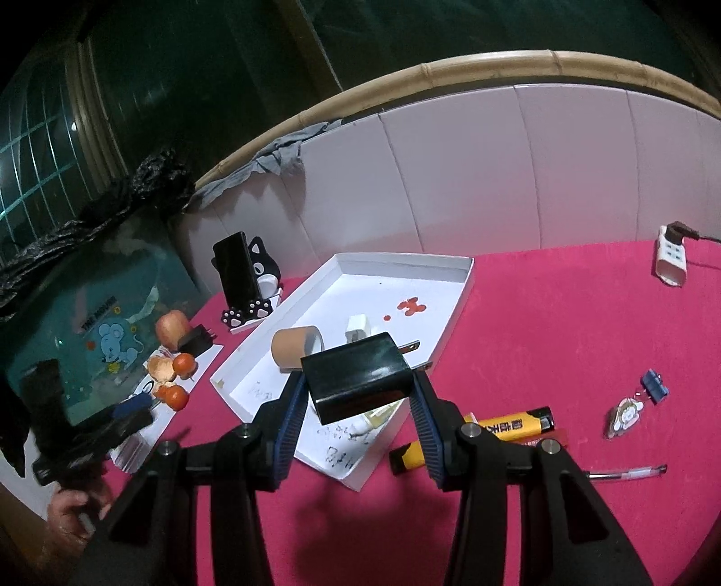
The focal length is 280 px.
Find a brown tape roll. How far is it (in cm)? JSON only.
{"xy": [295, 347], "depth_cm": 31.5}
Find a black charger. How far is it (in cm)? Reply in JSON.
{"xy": [358, 377], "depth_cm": 10.9}
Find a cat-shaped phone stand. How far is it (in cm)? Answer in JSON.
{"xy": [246, 282], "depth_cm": 46.8}
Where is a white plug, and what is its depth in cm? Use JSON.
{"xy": [358, 327], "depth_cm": 32.7}
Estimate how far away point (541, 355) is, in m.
0.230
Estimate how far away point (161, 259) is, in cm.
53.9
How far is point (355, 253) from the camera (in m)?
0.458
